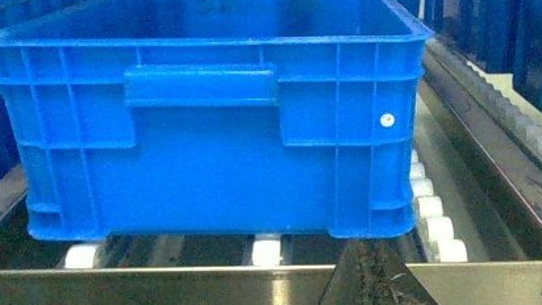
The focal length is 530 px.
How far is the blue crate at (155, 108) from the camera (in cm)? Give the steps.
Physical size ≈ 29.4 cm
Opposite edges: (10, 110), (414, 106)
Size in pixels = √((414 − 10)² + (110 − 106)²) = 404 px
Depth = focal length × physical size ÷ size in pixels = 530 × 29.4 ÷ 404 = 38.6 cm
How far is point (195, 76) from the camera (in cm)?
35.1
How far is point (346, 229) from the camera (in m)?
0.416
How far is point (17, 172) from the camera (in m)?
0.495
